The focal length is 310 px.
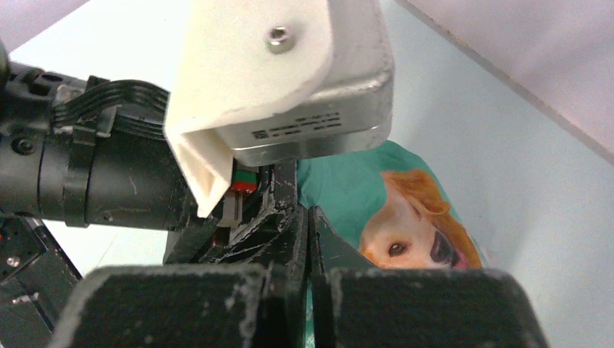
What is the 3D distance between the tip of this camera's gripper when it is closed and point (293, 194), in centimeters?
4.2

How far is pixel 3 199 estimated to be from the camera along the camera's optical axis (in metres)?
0.105

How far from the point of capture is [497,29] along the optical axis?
0.506 meters

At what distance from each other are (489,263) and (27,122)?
1.711 feet

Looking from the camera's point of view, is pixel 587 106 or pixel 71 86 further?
pixel 587 106

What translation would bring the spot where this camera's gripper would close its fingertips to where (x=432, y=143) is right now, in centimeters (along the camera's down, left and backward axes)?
(-6.9, -20.1, -35.8)

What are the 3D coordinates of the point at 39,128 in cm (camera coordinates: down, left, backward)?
(-1.5, 8.8, -10.0)

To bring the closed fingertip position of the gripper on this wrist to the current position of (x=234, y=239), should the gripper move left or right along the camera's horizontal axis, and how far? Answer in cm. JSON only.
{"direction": "left", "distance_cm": 2.9}

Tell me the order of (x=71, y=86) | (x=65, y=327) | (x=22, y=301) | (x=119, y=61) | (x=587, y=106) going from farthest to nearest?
(x=119, y=61), (x=587, y=106), (x=22, y=301), (x=71, y=86), (x=65, y=327)

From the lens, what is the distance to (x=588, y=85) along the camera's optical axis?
46.3 centimetres

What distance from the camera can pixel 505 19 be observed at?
0.487 metres

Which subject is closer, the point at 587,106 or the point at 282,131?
the point at 282,131

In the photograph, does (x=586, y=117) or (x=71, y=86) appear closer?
(x=71, y=86)

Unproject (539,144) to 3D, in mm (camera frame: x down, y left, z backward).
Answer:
(-49, -376, -504)

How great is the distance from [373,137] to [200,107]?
1.51 inches

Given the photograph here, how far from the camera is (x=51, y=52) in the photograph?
1.858ft

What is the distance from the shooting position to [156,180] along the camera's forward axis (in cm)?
11.5

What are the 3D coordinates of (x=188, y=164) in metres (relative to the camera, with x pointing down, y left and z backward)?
(-0.002, 0.029, -0.073)

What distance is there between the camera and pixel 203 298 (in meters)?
0.033

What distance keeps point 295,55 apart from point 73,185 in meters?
0.098

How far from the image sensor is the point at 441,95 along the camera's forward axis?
0.532 meters

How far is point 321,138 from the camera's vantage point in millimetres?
72

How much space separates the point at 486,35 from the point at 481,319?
24.67 inches

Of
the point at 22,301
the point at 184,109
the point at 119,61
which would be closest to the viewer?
the point at 184,109

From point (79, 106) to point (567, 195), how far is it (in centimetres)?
61.2

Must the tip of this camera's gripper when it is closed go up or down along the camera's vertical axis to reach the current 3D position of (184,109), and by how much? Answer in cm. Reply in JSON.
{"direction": "up", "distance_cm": 3.0}

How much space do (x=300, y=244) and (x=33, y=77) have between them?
109 millimetres
